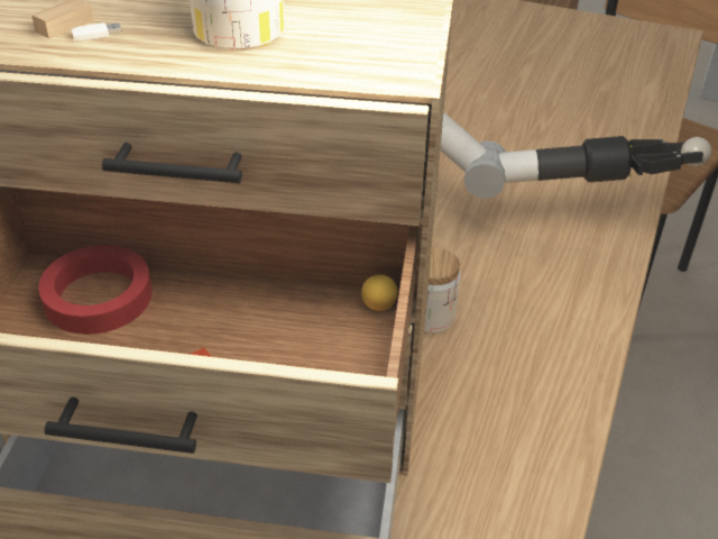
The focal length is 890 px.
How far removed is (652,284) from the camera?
259.6 centimetres

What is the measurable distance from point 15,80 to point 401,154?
1.074ft

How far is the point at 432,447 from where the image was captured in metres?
1.056

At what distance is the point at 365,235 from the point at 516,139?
2.615 feet

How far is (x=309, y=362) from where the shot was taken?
0.815m

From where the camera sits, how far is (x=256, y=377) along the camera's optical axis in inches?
25.83

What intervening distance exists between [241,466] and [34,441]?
0.231m

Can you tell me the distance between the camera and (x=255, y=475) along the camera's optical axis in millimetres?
1011

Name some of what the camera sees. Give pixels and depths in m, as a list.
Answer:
- ball [379,292]: 0.844 m
- USB stick [95,32]: 0.774 m
- block [62,18]: 0.778 m

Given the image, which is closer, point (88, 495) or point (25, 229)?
point (25, 229)

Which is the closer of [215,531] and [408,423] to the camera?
[215,531]

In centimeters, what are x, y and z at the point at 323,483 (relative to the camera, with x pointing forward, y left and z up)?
(100.4, 4.0, -24.1)

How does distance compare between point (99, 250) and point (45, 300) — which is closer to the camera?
point (45, 300)

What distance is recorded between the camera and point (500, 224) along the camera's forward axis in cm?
138.9

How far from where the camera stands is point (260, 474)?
101.2cm

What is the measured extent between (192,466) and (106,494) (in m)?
0.099

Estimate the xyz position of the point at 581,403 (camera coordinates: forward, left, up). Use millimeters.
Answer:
(1112, -277, -167)

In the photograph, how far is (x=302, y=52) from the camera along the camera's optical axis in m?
0.764
